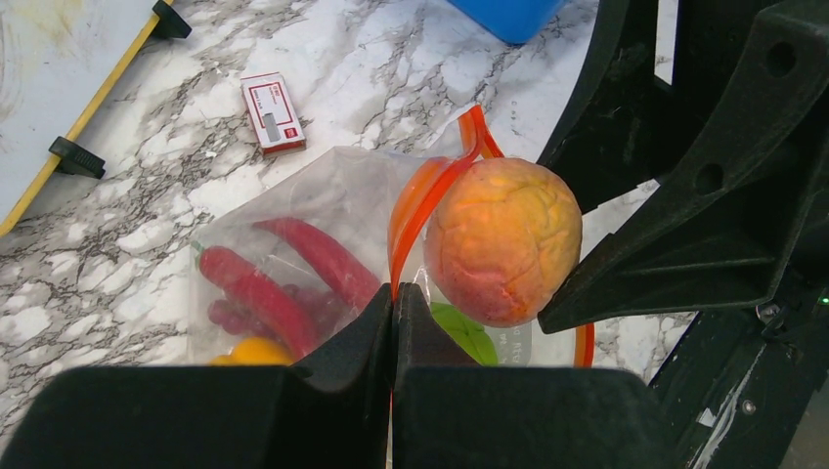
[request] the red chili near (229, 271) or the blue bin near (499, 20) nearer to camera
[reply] the red chili
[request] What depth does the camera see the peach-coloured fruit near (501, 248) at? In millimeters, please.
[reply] about 144 mm
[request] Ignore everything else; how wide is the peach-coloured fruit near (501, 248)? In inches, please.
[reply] about 2.1 in
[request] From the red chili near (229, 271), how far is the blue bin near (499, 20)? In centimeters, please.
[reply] about 36.5 cm
